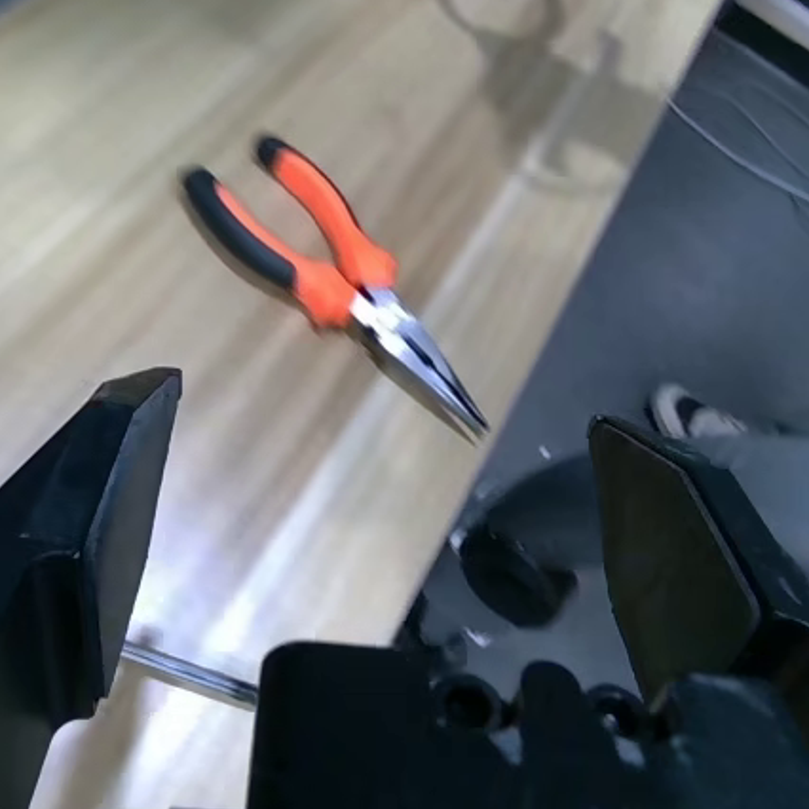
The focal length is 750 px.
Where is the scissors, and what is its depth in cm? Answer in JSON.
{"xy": [342, 293], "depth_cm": 31.1}
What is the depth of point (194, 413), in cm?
28.5
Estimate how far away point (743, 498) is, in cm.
9.7
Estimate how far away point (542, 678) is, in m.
0.065
